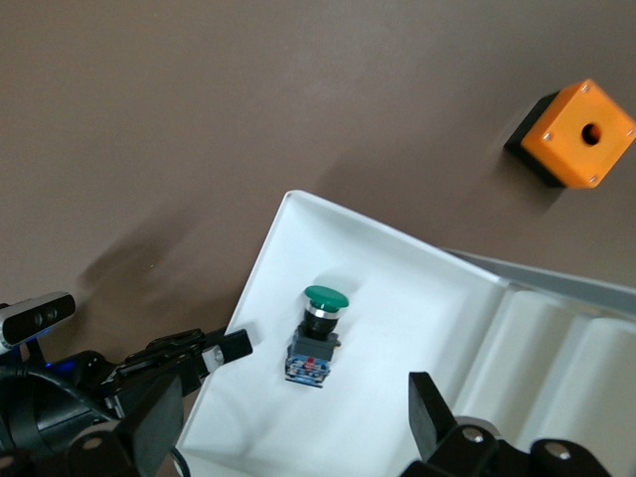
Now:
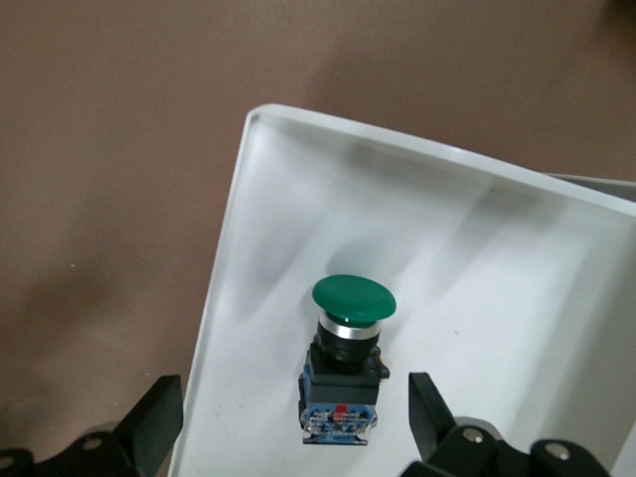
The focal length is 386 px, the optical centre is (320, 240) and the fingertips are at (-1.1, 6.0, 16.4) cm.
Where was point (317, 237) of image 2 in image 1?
[312, 262]
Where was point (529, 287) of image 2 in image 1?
[431, 312]
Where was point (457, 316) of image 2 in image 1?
[387, 323]
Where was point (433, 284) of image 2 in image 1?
[373, 302]
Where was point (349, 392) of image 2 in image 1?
[316, 350]
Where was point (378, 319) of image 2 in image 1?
[339, 307]
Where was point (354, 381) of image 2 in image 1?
[320, 344]
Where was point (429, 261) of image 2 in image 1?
[373, 288]
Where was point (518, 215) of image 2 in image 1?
[427, 270]
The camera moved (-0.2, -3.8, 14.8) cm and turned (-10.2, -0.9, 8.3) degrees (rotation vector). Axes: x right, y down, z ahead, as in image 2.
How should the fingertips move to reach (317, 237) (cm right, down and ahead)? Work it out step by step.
Match in image 1: (312, 262)
Lens distortion: small
Without the rotation = (312, 262) rotated by (10.2, 0.9, -8.3) degrees = (316, 194)
Disparity in y = 194 - 237 = -43 px
Pixels from centre = 194 - 240 = -46 px
Depth = (focal length × move down - pixels from centre × move ahead) / disparity = (386 × (-3.8) - (-46) × 14.8) / (-43) = (-1466.8 - (-680.8)) / (-43) = -786 / (-43) = 18.3 cm
Right of the camera = (x - centre x) × depth / focal length = (317 - 320) × 18.3 / 386 = -0.1 cm
Down from the camera = (y - centre y) × depth / focal length = (237 - 240) × 18.3 / 386 = -0.1 cm
Offset = (right, down, depth) - fingertips = (-0.1, -0.1, 18.3) - (-1.1, 6.0, 16.4) = (1.0, -6.1, 1.9) cm
Between the fingers? no
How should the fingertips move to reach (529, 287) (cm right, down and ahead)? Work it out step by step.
Match in image 1: (431, 312)
Lens distortion: small
Without the rotation = (431, 312) rotated by (10.2, 0.9, -8.3) degrees = (440, 226)
Disparity in x = 440 - 529 = -89 px
Pixels from centre = 440 - 320 = 120 px
Depth = (focal length × move right - pixels from centre × move ahead) / disparity = (386 × (-0.2) - 120 × 14.8) / (-89) = (-77.2 - 1776) / (-89) = -1853.2 / (-89) = 20.8 cm
Right of the camera = (x - centre x) × depth / focal length = (529 - 320) × 20.8 / 386 = 11.3 cm
Down from the camera = (y - centre y) × depth / focal length = (287 - 240) × 20.8 / 386 = 2.5 cm
Offset = (right, down, depth) - fingertips = (11.3, 2.5, 20.8) - (-1.1, 6.0, 16.4) = (12.4, -3.5, 4.4) cm
Between the fingers? no
